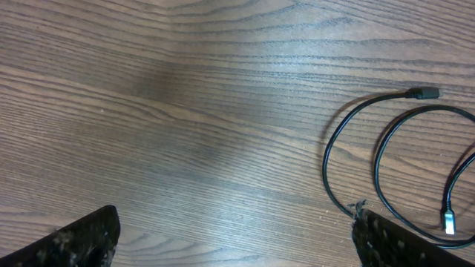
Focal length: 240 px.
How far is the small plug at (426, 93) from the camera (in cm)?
24.0
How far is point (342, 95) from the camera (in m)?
0.25
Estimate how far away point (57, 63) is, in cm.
23.5
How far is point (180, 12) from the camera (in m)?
0.23
